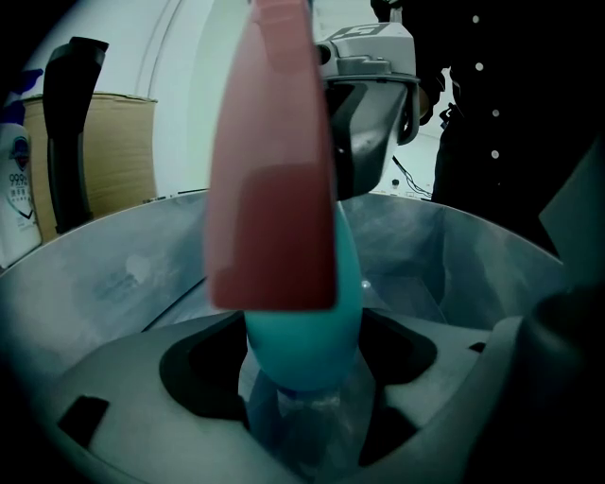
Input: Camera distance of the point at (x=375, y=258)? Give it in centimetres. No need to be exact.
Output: 22cm.
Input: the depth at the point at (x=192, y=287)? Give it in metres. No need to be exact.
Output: 0.19m.
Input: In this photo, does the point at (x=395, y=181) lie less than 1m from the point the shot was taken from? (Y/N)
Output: N.
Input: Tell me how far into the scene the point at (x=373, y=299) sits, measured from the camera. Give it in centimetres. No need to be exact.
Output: 18cm.
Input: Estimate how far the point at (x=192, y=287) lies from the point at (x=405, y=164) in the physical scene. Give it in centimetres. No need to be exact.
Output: 328cm.
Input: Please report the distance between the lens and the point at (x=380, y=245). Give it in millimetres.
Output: 210mm.
